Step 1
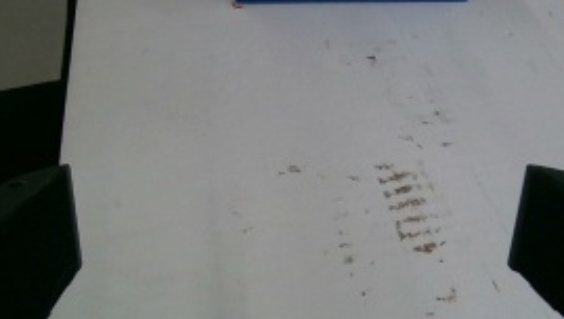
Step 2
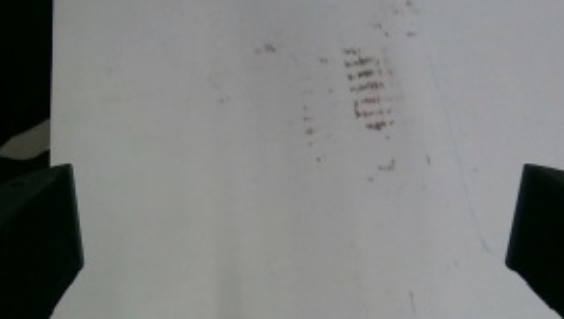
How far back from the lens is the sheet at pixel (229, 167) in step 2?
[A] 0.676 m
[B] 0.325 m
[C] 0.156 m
[B]
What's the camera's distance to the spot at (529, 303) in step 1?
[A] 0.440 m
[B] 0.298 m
[B]
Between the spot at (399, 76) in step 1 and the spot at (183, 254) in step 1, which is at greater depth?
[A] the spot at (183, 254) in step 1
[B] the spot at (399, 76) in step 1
[B]
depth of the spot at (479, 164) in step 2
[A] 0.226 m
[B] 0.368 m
[B]
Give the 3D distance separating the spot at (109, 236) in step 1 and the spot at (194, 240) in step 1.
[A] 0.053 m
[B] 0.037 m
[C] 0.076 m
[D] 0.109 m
[A]
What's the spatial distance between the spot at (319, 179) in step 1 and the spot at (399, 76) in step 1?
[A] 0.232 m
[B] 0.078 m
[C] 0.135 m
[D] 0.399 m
[C]
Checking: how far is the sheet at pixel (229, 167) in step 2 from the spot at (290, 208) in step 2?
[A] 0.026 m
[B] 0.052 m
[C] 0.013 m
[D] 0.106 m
[B]
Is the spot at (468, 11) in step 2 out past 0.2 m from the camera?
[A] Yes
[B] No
[A]
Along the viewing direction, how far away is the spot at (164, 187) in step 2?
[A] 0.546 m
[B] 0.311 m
[B]
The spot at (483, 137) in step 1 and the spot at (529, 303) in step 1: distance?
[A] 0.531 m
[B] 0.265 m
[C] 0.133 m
[C]
